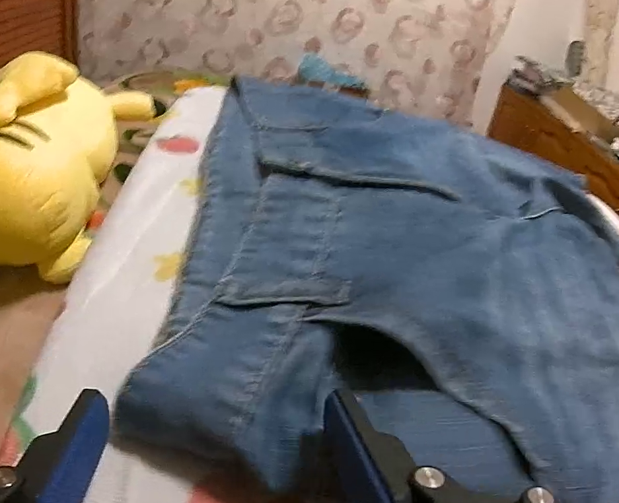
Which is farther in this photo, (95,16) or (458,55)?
(458,55)

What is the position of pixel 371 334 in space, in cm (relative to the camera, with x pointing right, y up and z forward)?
(2.4, -3.1, 15.2)

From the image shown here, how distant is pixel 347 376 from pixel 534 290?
0.130 meters

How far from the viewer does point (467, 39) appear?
6.013 ft

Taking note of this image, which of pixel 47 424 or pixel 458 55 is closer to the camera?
pixel 47 424

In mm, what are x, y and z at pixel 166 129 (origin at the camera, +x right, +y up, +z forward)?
(-111, 101, 303)

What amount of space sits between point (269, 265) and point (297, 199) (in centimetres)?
5.4

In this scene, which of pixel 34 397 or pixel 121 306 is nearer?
pixel 34 397

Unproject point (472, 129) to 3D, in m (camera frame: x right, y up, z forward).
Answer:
(0.952, 0.701, 2.125)

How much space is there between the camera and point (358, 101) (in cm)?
43.6

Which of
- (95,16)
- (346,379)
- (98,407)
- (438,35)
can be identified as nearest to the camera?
(98,407)

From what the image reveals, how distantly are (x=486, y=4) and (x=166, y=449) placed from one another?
7.706 feet

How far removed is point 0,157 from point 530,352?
0.468 meters

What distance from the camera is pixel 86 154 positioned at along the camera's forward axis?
1.580ft

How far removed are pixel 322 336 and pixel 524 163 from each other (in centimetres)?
44.0

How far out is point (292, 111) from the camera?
0.358 m

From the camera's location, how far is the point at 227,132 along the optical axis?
29.9 centimetres

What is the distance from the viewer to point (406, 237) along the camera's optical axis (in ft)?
0.662

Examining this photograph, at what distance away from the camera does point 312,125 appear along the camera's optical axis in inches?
13.24

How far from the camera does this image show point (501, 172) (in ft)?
1.194

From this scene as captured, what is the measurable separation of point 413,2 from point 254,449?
2.159m

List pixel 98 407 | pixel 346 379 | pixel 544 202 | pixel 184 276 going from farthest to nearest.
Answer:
1. pixel 544 202
2. pixel 184 276
3. pixel 346 379
4. pixel 98 407

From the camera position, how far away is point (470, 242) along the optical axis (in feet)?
0.703
